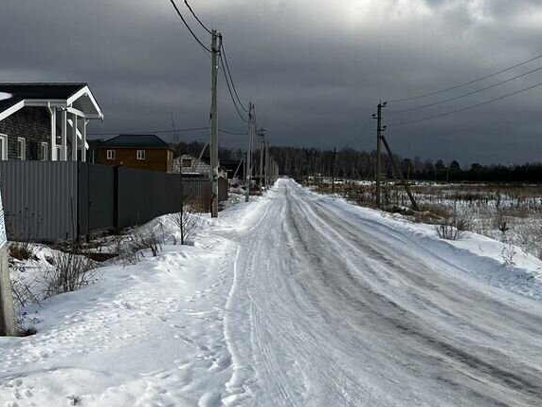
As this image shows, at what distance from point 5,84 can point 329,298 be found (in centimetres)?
2362

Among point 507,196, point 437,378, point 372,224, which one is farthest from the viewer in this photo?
point 507,196

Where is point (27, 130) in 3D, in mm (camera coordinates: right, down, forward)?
(-9159, -2737, 25239)

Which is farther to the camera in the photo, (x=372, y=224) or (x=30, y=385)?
(x=372, y=224)

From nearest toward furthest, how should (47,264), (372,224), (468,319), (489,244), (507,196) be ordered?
(468,319)
(47,264)
(489,244)
(372,224)
(507,196)

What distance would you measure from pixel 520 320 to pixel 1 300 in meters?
6.63

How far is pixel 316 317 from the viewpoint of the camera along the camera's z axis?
916 cm

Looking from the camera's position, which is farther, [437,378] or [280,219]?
[280,219]

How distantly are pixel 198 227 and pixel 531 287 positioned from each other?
1186 cm

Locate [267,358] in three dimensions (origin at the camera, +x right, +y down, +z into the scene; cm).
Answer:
(-4, 152, 689)

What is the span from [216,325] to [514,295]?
5.68 meters

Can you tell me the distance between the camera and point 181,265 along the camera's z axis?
13.3 meters

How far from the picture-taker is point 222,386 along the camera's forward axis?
5.85 metres

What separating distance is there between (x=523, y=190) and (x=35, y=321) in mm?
68932

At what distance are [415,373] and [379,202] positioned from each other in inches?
1680

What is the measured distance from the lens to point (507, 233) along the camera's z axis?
25106 millimetres

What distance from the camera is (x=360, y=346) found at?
7.61m

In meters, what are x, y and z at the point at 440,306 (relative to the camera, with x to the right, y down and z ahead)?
(2.47, 1.51, 10.29)

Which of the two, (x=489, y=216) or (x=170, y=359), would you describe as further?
(x=489, y=216)

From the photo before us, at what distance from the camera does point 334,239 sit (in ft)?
69.7

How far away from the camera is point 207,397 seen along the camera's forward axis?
5558 millimetres

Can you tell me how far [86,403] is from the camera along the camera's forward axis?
4975 millimetres

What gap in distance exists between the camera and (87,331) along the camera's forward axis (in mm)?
7331
